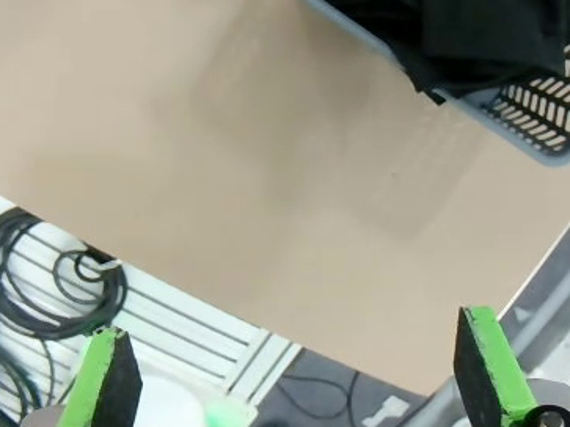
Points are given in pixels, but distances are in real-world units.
- pixel (x=35, y=24) to pixel (x=30, y=142) straight line: 9.4 centimetres.
- further back: pixel (x=559, y=375) or pixel (x=30, y=142): Pixel (x=559, y=375).
- pixel (x=308, y=242) observed depth: 48.6 centimetres.
- viewer distance to pixel (x=35, y=24): 39.4 centimetres.
